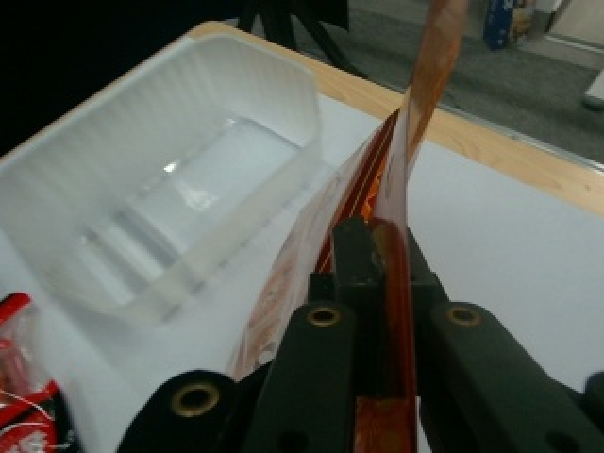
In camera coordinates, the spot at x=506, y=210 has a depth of 0.32 metres.
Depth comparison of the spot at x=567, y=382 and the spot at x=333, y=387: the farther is the spot at x=567, y=382.
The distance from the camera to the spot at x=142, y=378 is 0.30 metres.
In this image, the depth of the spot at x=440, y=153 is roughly 0.37 metres.
